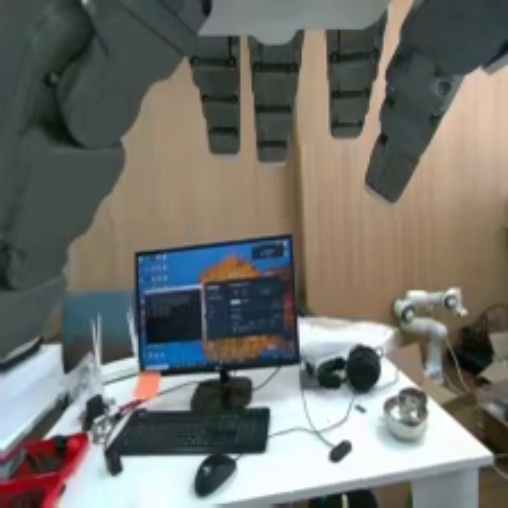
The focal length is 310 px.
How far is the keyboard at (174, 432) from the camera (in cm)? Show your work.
True size ~ 43.6 cm
Edge pixels: (118, 434), (266, 430)
Apparent size = sqrt((266 - 118)**2 + (434 - 430)**2) = 148 px
Depth = focal length * true size / apparent size = 310 * 43.6 / 148 = 91.3 cm
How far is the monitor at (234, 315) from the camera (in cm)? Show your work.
True size ~ 54.5 cm
Edge pixels: (137, 320), (295, 312)
Apparent size = sqrt((295 - 137)**2 + (320 - 312)**2) = 158 px
Depth = focal length * true size / apparent size = 310 * 54.5 / 158 = 106.9 cm
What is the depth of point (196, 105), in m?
2.688
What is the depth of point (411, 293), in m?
2.537
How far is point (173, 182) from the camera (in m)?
2.712
